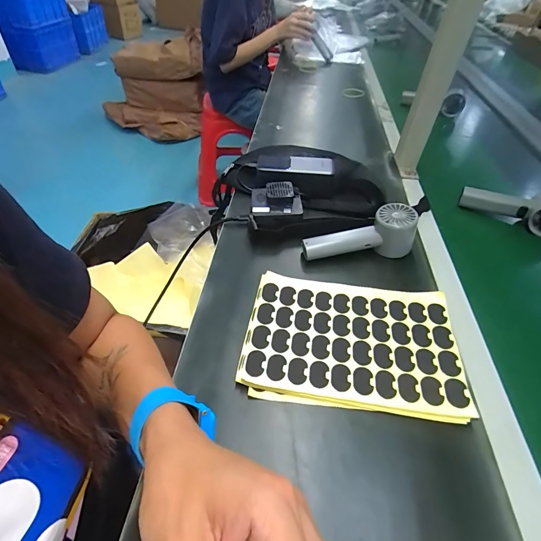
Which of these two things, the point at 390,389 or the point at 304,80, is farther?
the point at 304,80

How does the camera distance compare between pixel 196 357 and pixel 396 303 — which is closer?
pixel 196 357

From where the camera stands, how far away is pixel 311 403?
0.33m

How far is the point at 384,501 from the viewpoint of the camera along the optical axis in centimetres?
26.8

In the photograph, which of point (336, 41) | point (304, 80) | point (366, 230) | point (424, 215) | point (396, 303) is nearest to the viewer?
point (396, 303)

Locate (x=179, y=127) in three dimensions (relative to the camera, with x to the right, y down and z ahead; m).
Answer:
(-0.636, -1.004, 2.329)

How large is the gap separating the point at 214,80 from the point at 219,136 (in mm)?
267

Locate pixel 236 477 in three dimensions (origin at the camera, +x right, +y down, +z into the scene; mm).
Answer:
(-15, 92, 148)

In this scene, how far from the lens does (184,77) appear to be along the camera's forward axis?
202.2 centimetres

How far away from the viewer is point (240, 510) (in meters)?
0.14

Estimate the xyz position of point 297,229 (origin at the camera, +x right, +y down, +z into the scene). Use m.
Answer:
(0.041, -0.062, 0.497)

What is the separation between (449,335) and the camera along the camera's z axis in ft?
1.21

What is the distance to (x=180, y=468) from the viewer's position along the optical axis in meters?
0.16

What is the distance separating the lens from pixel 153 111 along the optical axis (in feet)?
7.56

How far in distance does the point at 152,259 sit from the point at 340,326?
68.2 cm

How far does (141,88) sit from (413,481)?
2.62 metres

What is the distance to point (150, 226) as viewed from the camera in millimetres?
856

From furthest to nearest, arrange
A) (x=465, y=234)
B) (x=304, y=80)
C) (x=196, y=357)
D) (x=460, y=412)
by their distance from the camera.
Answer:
(x=304, y=80), (x=465, y=234), (x=196, y=357), (x=460, y=412)

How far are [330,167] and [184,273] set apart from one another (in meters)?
0.47

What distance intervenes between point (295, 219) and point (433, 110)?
0.39 metres

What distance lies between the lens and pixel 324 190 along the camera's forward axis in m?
0.56

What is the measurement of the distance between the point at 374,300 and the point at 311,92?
834 mm

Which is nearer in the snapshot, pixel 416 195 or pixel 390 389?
pixel 390 389
